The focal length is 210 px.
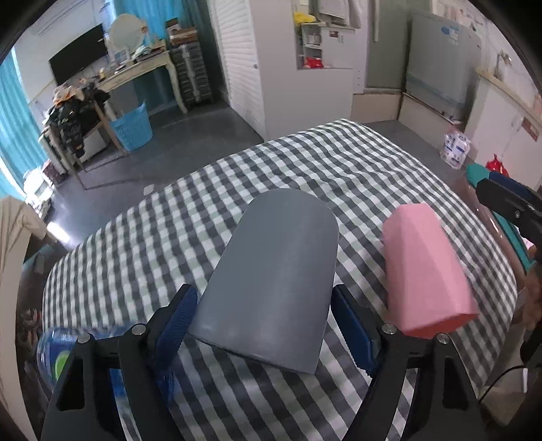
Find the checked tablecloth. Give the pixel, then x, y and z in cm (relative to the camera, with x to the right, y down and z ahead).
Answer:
(305, 163), at (4.9, -8.2, 23.2)

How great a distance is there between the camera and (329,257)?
11.1 cm

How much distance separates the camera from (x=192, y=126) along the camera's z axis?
151.4 cm

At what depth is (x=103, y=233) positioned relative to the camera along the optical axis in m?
0.207

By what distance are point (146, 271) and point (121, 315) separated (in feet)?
0.167

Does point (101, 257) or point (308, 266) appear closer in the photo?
point (308, 266)

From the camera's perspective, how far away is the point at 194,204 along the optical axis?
21.5cm

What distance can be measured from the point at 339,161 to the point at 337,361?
0.215 meters

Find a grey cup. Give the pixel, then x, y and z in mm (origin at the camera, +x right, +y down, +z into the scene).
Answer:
[274, 278], at (5, 20, 92)

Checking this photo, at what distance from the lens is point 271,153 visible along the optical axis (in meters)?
0.247

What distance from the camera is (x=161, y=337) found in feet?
0.217

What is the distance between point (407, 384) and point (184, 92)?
2.258 metres

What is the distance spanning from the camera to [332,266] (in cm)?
11.3

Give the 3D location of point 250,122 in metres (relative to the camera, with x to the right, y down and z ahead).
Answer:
(-0.091, -0.772, 1.310)

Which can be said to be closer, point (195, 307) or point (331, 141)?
point (195, 307)

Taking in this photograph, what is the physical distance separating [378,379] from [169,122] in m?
2.139

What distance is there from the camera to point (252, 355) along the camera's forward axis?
7.2 cm

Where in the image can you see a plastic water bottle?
[64,353]

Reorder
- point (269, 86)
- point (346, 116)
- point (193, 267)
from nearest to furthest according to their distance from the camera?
point (193, 267)
point (269, 86)
point (346, 116)

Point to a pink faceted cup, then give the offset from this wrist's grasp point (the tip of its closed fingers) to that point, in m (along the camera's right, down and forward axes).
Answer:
(427, 268), offset (0.088, -0.016, -0.045)

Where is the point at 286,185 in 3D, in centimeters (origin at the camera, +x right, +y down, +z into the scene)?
(2.4, -5.0, 21.2)
